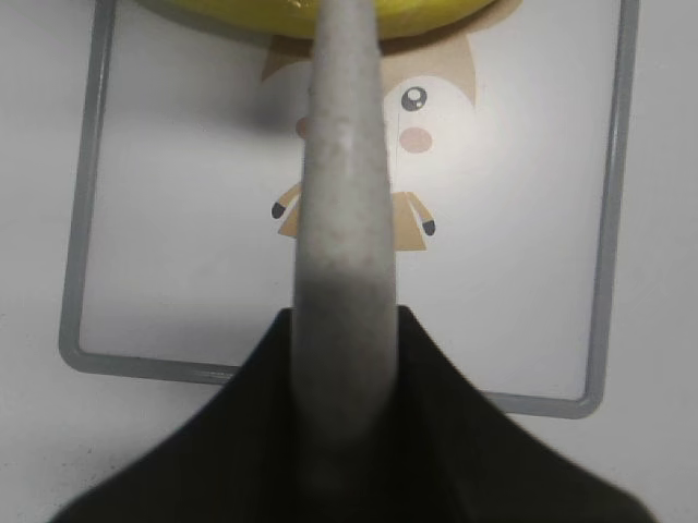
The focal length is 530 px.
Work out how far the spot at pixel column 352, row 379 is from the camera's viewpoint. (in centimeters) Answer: 8.6 cm
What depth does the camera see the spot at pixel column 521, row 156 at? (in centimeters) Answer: 21.8 cm
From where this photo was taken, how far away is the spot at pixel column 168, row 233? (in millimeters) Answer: 218 mm
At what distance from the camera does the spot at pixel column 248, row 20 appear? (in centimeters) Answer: 19.9 cm
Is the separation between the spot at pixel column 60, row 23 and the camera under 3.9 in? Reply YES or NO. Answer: NO
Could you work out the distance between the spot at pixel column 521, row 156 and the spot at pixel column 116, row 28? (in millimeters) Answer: 172 mm
